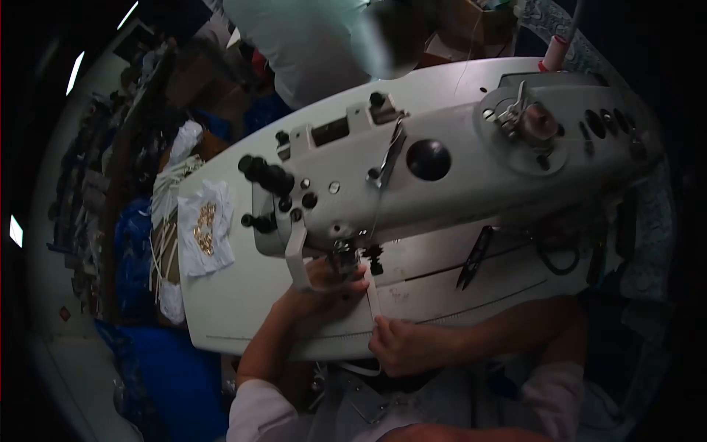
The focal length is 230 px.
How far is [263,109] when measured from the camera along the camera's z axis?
47.61 inches

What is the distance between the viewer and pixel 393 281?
0.34 m

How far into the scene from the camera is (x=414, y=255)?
1.110 feet

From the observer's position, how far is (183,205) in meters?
0.46

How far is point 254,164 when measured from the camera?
12.7 cm

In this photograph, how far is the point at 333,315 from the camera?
355mm

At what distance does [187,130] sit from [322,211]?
1.15m

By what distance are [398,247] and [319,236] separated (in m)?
0.22

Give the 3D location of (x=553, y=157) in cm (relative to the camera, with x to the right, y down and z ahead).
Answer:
(13.8, -4.4, 10.4)

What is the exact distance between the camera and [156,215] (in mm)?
867

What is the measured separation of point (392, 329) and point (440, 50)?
1271 millimetres

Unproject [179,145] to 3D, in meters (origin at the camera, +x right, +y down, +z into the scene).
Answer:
(-0.858, -0.380, 0.824)

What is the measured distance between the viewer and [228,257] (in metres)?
0.45

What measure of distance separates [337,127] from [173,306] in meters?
0.97

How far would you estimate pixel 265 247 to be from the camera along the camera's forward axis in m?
0.17

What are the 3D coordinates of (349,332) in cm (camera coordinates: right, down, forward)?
(-0.5, 18.4, 34.3)
